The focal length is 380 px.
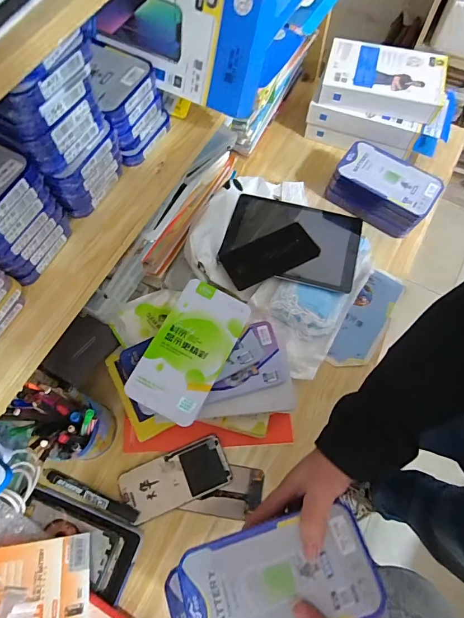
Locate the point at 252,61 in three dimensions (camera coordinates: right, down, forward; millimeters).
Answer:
(24, -282, 434)

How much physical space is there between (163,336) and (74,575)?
32.4 centimetres

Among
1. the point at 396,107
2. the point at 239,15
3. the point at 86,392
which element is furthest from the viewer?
the point at 396,107

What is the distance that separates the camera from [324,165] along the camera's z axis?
804 mm

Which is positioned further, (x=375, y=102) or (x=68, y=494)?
(x=375, y=102)

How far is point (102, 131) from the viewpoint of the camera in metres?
0.41

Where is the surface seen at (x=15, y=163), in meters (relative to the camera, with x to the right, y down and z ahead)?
(-0.201, -0.135, 0.352)

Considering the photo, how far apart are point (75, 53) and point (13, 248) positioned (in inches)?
7.38

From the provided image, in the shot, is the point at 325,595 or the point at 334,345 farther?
the point at 334,345

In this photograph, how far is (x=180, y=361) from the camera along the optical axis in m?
0.53

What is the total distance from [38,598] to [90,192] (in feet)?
1.61

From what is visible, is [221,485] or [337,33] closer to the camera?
[221,485]

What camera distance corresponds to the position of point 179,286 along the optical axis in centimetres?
68.1

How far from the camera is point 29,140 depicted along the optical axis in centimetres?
34.6

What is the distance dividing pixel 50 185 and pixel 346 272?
0.48m

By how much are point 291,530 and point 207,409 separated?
225mm

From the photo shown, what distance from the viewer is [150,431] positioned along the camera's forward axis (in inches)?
21.89

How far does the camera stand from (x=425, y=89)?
2.261 feet

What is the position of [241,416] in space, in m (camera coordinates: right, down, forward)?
(0.014, 0.163, 0.570)

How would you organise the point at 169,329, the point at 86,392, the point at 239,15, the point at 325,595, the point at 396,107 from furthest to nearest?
the point at 396,107 > the point at 86,392 > the point at 169,329 > the point at 239,15 > the point at 325,595

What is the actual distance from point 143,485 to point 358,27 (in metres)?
2.01

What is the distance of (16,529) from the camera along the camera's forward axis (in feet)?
1.66

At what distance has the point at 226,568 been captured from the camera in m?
0.36
